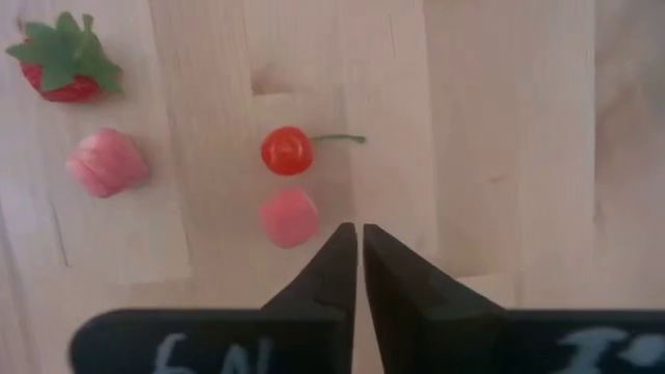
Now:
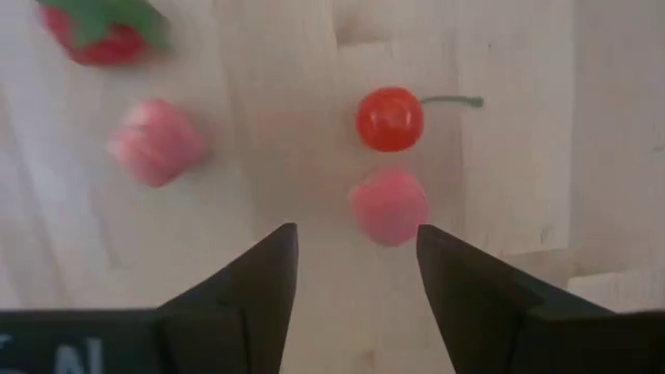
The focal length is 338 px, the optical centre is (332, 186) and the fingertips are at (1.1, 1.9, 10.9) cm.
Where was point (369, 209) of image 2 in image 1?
[272, 220]
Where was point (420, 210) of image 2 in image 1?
[312, 221]
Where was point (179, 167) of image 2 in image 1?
[123, 184]
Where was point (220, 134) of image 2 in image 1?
[159, 159]
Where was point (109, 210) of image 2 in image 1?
[64, 217]
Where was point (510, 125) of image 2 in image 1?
[388, 157]
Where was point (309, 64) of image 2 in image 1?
[230, 108]
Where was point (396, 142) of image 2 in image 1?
[291, 169]
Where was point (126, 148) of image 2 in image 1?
[79, 166]
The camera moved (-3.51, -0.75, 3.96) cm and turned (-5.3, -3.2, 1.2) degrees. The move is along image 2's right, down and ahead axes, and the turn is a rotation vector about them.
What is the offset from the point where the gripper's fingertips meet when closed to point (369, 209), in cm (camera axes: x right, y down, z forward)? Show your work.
Same point in image 1: (272, 220)
Lens distortion: small
Without the rotation = (272, 220) rotated by (5.3, 3.2, -1.2) degrees = (292, 189)
Shift in x = 292 − 369 = -77 px
Pixels from centre = 292 − 332 = -40 px
Depth = (focal length × move right − pixels from centre × move ahead) ÷ shift = (338 × (-3.51) − (-40) × 3.96) ÷ (-77) = (-1186.38 − (-158.4)) ÷ (-77) = -1027.98 ÷ (-77) = 13.4 cm
Right of the camera = (x − centre x) × depth ÷ focal length = (369 − 332) × 13.4 ÷ 338 = 1.5 cm
Down from the camera = (y − centre y) × depth ÷ focal length = (209 − 186) × 13.4 ÷ 338 = 0.9 cm
From the fingertips = (right, down, depth) − fingertips = (1.5, 0.9, 13.4) − (1.1, 1.9, 10.9) = (0.4, -1.0, 2.5) cm
Between the fingers? no
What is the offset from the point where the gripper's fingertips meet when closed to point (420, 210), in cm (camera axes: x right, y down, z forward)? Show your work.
Same point in image 1: (312, 221)
Lens distortion: small
Without the rotation = (312, 221) rotated by (5.3, 3.2, -1.2) degrees = (331, 190)
Shift in x = 331 − 420 = -89 px
Pixels from centre = 331 − 332 = -1 px
Depth = (focal length × move right − pixels from centre × move ahead) ÷ shift = (338 × (-3.51) − (-1) × 3.96) ÷ (-89) = (-1186.38 − (-3.96)) ÷ (-89) = -1182.42 ÷ (-89) = 13.3 cm
Right of the camera = (x − centre x) × depth ÷ focal length = (420 − 332) × 13.3 ÷ 338 = 3.5 cm
Down from the camera = (y − centre y) × depth ÷ focal length = (210 − 186) × 13.3 ÷ 338 = 0.9 cm
From the fingertips = (right, down, depth) − fingertips = (3.5, 0.9, 13.3) − (1.1, 1.9, 10.9) = (2.4, -1.0, 2.4) cm
Between the fingers? no
